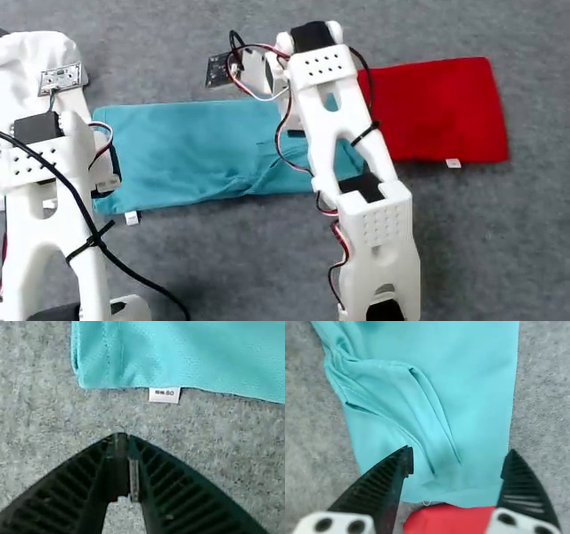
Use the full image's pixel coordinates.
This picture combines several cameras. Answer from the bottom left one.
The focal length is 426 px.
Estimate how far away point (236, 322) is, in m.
0.187
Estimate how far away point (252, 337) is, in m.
0.189
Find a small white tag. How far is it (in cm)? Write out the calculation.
Pixel: (166, 395)
Opposite edges: (149, 395), (180, 395)
Span in the image = 180 - 149 = 31 px
Actual span ≈ 1.5 cm
Depth = focal length × actual span / span in the image = 426 × 1.5 / 31 = 20.6 cm
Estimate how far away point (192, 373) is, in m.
0.195
